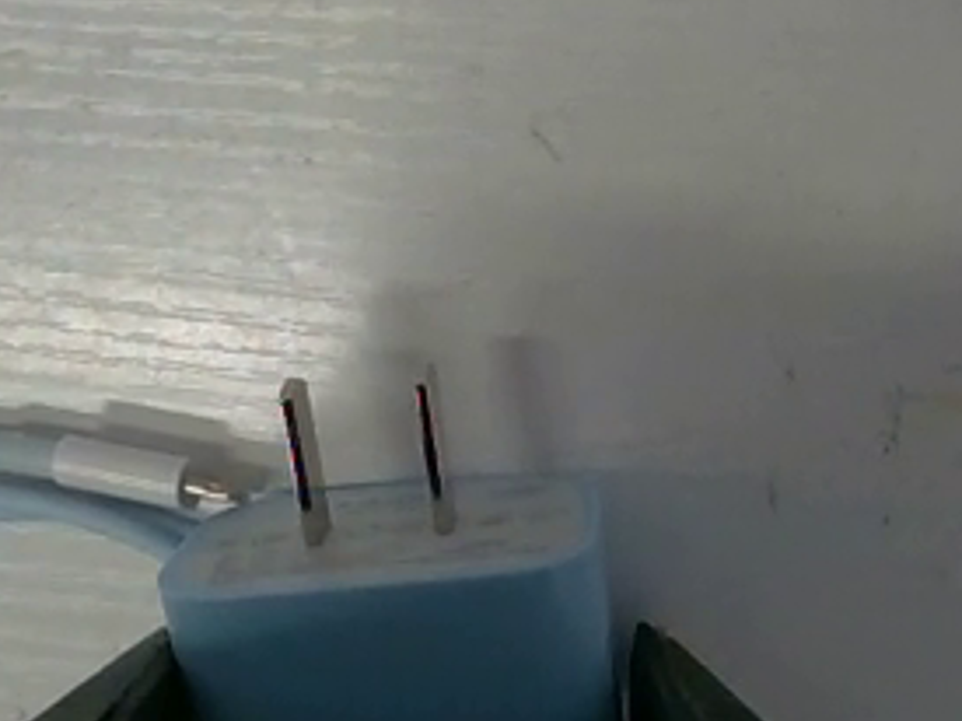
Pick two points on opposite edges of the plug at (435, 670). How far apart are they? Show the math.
Physical size ≈ 3.8 cm
Edge pixels: (192, 693), (613, 654)
Size in pixels = √((613 - 192)² + (693 - 654)²) = 423 px
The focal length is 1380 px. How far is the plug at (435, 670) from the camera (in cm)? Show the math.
Distance from the camera = focal length · physical size / size in pixels = 1380 · 3.8 / 423 = 12.4 cm
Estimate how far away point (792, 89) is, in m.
0.12
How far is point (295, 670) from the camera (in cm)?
12.3
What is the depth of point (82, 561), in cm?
16.0
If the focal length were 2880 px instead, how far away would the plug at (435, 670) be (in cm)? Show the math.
Distance from the camera = focal length · physical size / size in pixels = 2880 · 3.8 / 423 = 25.9 cm
